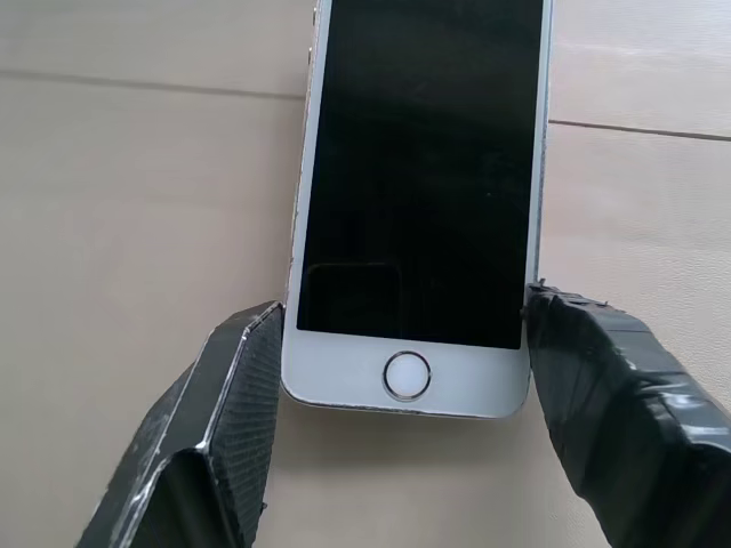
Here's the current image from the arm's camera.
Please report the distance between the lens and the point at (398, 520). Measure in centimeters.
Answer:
about 9.6 cm
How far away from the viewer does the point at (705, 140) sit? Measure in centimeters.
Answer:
about 13.5 cm
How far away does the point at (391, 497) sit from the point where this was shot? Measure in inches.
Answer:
about 3.9 in
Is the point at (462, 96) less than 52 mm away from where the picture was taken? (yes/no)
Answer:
no
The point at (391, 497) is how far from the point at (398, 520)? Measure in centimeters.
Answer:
about 0.5 cm
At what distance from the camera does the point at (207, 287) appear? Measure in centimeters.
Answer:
about 11.3 cm
